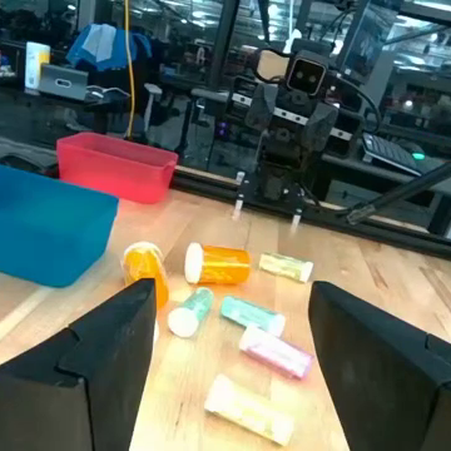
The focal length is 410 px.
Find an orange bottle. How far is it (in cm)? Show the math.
Location: (217, 264)
Endpoints: (186, 262), (249, 265)
Size in pixels = sqrt((249 - 186)**2 + (265 - 262)**2) = 63 px
Actual size ~ 7.5 cm
Distance from the camera = focal length * actual size / size in pixels = 410 * 7.5 / 63 = 48.8 cm
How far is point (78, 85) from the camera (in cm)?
201.2
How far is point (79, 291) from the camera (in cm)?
41.2
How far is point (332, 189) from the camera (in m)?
1.150
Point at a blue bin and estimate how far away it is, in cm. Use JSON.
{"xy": [57, 218], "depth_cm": 50.6}
